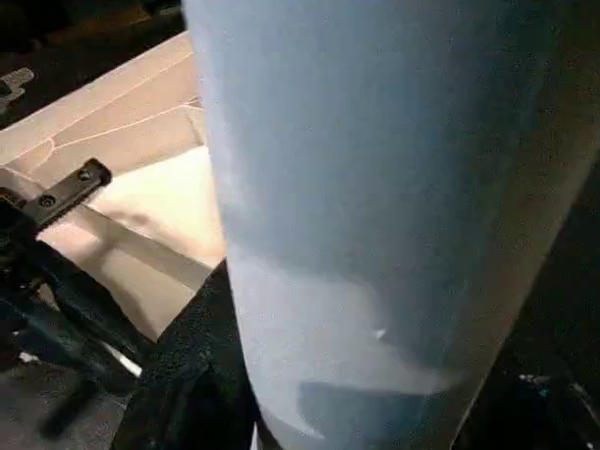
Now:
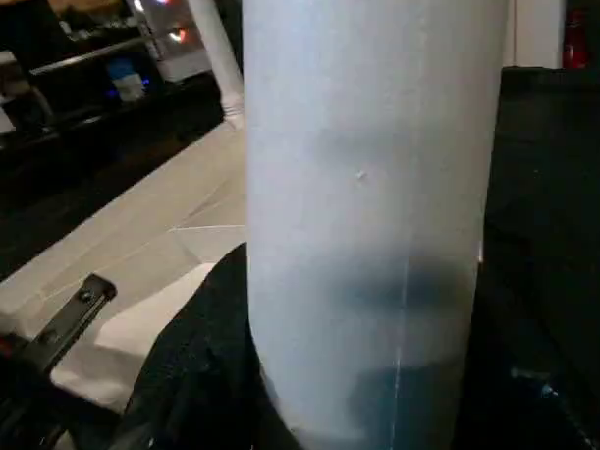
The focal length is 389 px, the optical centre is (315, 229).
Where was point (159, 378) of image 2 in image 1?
on the gripper
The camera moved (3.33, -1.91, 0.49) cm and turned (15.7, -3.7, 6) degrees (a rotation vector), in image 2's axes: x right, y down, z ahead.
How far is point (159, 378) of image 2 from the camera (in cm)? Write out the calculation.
Match in image 1: it moves with the camera, so can't triangulate
Depth by eye ≈ 6.0 cm
